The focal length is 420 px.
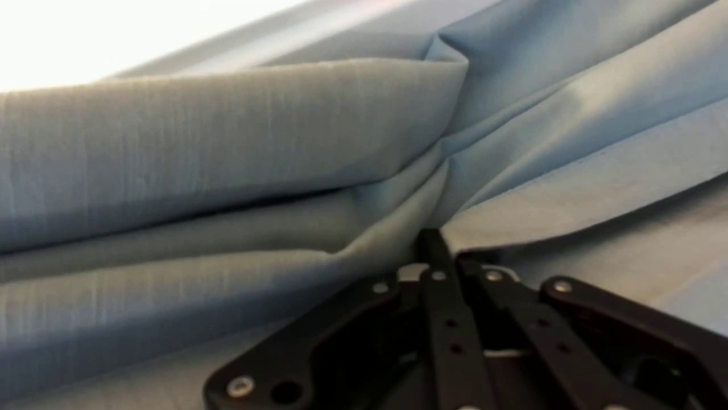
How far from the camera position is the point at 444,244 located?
0.151 meters

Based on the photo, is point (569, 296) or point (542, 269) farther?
point (542, 269)

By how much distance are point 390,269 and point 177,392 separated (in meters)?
0.075

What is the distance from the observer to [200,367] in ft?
0.389

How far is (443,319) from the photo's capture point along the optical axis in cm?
9.8

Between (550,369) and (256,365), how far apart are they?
60mm

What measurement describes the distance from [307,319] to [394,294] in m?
0.027

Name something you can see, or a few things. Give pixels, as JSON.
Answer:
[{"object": "curtain", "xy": [227, 130]}]

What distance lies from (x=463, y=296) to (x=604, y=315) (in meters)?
0.036

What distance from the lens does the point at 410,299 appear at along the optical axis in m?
0.123

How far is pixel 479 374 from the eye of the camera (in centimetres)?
7.8

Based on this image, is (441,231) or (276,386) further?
(441,231)

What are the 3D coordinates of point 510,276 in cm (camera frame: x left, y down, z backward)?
(-4.4, 2.1, -12.6)

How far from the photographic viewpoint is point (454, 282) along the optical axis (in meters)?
0.123

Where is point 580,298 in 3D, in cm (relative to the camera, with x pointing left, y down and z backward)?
(-5.8, 2.5, -11.4)

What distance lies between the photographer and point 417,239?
0.536 feet

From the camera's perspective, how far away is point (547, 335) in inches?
3.65
